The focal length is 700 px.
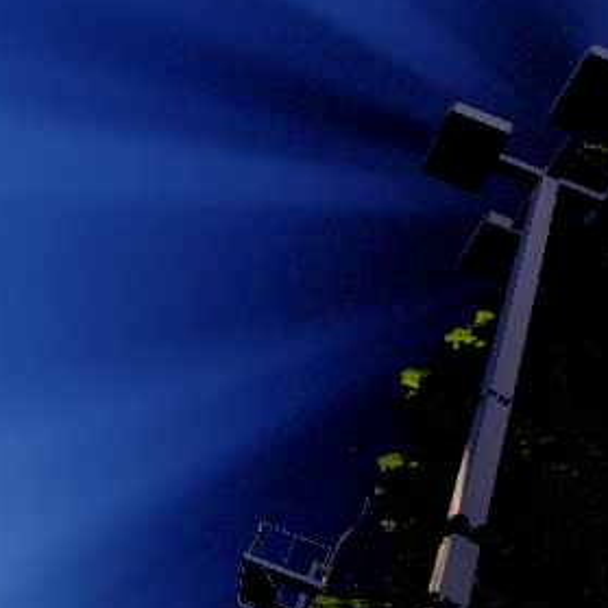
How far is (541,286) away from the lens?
8554mm

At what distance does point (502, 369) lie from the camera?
5592 millimetres

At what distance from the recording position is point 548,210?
7548mm

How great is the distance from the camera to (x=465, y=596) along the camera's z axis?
3.99 metres

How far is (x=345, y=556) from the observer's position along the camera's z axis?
50.1 feet

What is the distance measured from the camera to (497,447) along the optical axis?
4.96m

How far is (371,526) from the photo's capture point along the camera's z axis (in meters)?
14.9

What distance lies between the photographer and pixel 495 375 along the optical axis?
5515mm
